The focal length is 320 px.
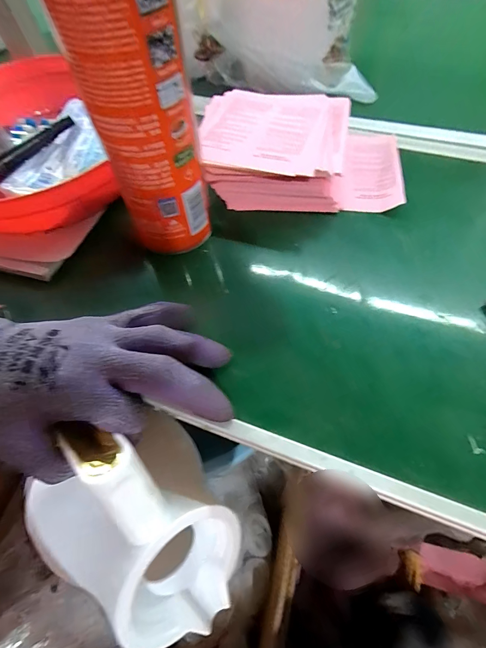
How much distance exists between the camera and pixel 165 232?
247 millimetres

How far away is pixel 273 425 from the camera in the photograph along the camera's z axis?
197mm

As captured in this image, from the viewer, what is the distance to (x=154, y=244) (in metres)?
0.26

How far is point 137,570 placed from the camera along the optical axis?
0.592 ft

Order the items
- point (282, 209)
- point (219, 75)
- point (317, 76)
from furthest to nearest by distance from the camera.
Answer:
point (219, 75)
point (317, 76)
point (282, 209)

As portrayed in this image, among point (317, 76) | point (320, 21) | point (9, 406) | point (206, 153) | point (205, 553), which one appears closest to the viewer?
point (9, 406)

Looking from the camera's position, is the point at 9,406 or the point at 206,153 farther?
the point at 206,153

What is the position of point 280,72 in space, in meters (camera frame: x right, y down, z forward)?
(0.045, -0.302, 0.380)

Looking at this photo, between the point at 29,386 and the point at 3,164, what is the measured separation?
0.870ft

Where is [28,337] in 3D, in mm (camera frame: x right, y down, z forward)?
(-127, 8, 186)

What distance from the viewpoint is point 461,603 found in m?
0.45

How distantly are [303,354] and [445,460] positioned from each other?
0.10 meters

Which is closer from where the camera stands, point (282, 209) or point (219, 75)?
point (282, 209)

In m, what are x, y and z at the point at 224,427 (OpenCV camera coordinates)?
(-0.012, 0.064, 0.195)

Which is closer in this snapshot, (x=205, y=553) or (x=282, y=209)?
(x=205, y=553)

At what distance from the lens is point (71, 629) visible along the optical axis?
0.35 m

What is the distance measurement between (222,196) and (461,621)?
635 mm

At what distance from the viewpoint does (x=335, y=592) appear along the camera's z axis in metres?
0.44

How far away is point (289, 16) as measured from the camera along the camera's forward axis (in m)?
0.33

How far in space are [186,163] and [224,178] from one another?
65 mm

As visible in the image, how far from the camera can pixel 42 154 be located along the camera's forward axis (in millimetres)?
311

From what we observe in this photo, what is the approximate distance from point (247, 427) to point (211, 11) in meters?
0.46

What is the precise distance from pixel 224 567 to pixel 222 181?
1.007ft
